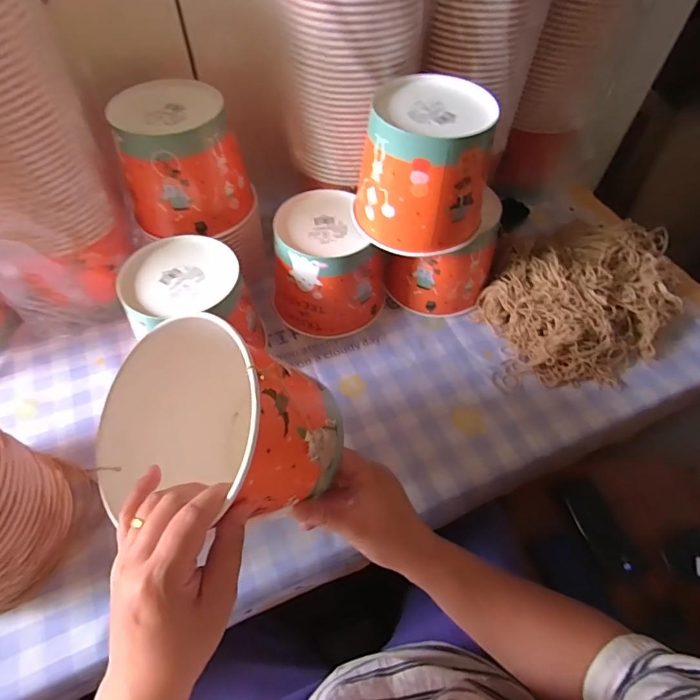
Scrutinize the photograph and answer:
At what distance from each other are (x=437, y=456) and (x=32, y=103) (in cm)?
54.6

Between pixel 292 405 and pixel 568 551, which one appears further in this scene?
pixel 568 551

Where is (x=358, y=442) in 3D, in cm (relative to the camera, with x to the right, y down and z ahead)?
(1.0, 10.9, 54.0)

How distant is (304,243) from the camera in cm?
56.2

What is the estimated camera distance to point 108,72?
0.650 meters

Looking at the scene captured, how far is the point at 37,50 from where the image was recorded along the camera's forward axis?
0.428 m

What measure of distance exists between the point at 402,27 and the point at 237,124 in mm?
281

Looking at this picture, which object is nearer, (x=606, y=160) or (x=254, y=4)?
(x=254, y=4)

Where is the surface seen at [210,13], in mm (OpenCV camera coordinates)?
(-172, -417, 566)

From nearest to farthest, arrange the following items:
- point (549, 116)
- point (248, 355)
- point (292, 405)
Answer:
1. point (248, 355)
2. point (292, 405)
3. point (549, 116)

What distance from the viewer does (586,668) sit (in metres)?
0.357

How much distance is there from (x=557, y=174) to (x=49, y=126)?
75.4cm

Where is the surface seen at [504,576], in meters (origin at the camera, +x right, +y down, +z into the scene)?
(0.130, 0.191, 0.385)

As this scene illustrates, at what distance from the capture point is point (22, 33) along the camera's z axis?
0.399 meters

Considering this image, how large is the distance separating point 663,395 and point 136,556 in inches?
25.45

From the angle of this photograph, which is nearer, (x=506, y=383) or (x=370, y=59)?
(x=370, y=59)

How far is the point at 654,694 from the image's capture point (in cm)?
30.9

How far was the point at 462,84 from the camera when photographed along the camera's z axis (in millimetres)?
491

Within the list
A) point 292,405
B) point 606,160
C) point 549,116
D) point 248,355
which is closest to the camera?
point 248,355

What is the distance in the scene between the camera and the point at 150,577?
0.799 ft

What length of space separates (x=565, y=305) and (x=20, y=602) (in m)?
0.699

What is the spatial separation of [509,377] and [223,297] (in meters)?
0.377

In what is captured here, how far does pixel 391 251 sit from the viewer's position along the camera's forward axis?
0.547 m
